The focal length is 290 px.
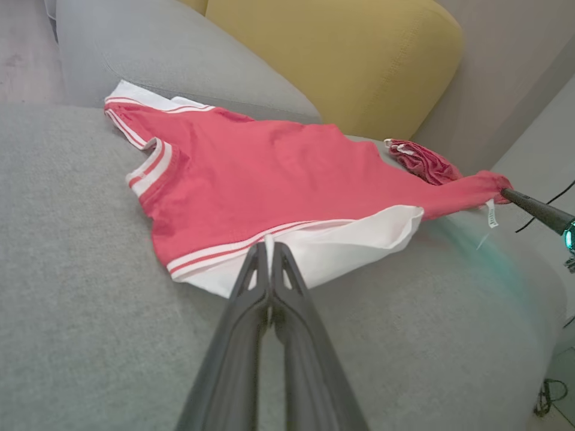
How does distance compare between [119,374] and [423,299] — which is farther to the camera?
[423,299]

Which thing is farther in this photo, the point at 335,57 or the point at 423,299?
the point at 335,57

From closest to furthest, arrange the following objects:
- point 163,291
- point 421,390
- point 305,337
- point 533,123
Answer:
point 305,337, point 163,291, point 421,390, point 533,123

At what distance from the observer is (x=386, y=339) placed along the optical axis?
21.5 centimetres

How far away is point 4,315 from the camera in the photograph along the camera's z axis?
12.1cm

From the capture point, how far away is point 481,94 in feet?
2.816

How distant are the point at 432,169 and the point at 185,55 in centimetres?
54.9

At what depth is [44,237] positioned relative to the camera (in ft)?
0.516

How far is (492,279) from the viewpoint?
1.214 feet

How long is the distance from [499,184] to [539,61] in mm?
628

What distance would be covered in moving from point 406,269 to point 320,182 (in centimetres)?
13.0

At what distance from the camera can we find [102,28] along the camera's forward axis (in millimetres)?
616

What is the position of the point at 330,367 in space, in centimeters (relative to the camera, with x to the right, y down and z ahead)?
(0.9, 3.2, 6.1)

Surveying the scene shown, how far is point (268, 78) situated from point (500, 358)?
0.741m

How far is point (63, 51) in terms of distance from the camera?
2.699 feet

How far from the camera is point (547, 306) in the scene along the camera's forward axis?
40.7cm

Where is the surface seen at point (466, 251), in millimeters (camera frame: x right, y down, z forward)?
(232, 47, 390)
